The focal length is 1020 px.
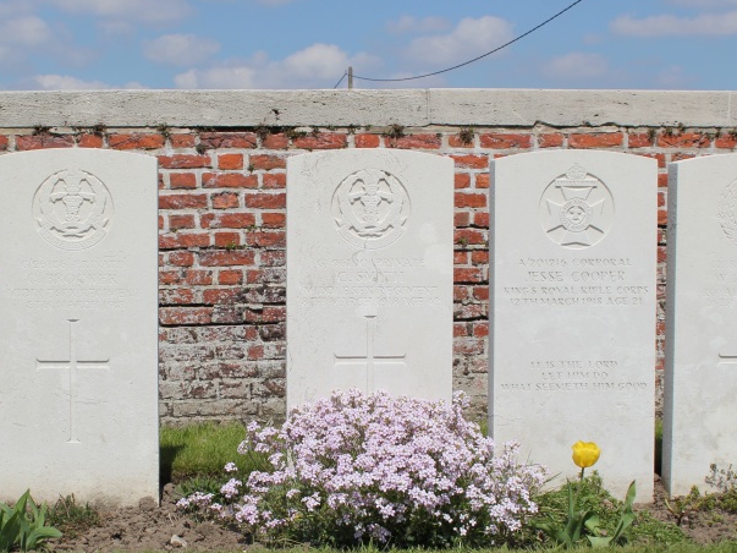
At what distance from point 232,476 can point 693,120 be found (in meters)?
4.08

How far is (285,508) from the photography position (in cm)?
459

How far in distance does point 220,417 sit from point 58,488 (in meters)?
1.83

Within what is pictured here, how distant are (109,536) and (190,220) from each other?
2.61m

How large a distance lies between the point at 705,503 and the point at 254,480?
2.37m

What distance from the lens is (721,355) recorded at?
5557 millimetres

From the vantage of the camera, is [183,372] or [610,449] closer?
[610,449]

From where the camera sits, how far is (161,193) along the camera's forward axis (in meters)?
6.66

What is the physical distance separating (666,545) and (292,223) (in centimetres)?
234

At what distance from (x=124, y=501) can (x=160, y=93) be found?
9.18ft

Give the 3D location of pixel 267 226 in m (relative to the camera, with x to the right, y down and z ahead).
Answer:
(-0.68, -0.33, 6.78)

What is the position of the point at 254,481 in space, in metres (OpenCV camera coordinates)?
(-0.53, 0.95, 4.64)

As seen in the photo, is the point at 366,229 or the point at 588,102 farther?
the point at 588,102

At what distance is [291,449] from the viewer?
4761 mm

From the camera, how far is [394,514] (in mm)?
4281

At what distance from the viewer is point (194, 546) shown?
4.53 m

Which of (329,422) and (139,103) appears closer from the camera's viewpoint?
(329,422)

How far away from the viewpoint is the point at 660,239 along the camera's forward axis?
7334mm

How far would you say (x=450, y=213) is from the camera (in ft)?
17.6

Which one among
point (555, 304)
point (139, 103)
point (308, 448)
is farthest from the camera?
point (139, 103)

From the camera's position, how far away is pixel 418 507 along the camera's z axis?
4307 millimetres

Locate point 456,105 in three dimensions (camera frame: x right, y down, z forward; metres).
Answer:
(0.58, -1.14, 6.93)

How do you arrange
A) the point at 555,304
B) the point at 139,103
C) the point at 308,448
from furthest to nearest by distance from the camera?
the point at 139,103
the point at 555,304
the point at 308,448
